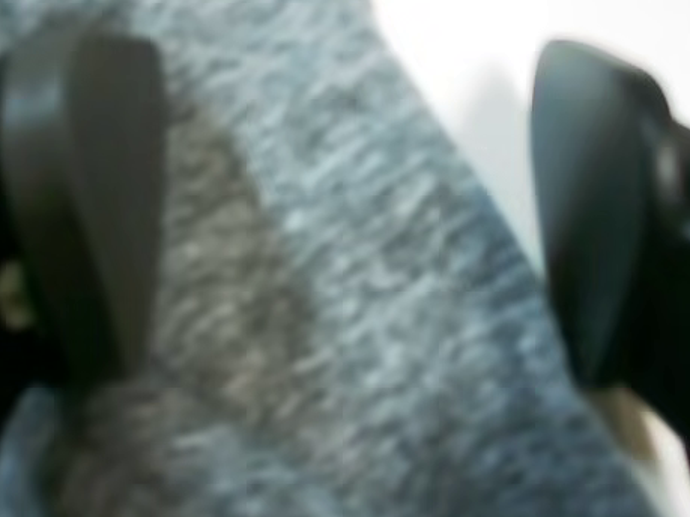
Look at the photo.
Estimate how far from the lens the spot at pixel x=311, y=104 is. 3.9 inches
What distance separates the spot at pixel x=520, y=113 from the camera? 4.4 inches
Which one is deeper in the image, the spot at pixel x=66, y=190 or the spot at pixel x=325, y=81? the spot at pixel x=325, y=81
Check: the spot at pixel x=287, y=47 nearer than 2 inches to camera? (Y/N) N
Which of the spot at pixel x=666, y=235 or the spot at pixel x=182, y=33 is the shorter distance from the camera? the spot at pixel x=666, y=235
